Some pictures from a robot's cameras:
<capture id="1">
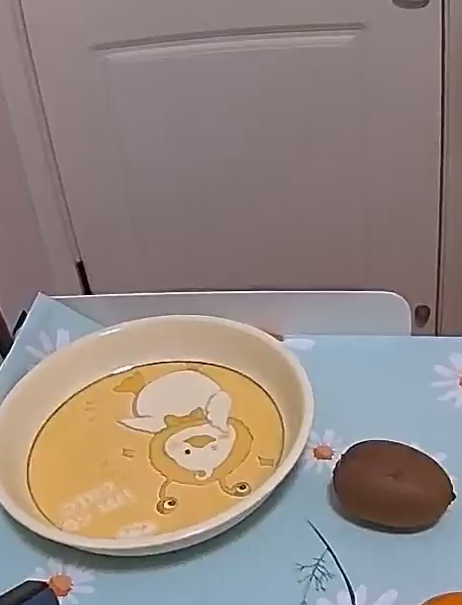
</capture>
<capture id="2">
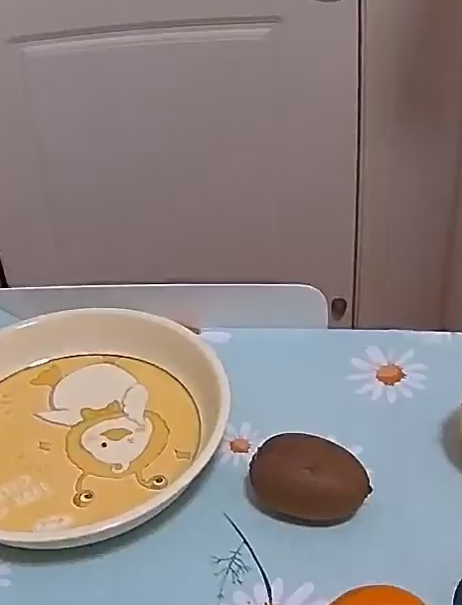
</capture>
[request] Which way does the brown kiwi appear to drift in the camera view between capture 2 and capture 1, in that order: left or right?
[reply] Right
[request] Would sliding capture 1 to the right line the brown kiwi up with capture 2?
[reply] No
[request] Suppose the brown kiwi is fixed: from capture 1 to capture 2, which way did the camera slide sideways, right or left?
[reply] Right
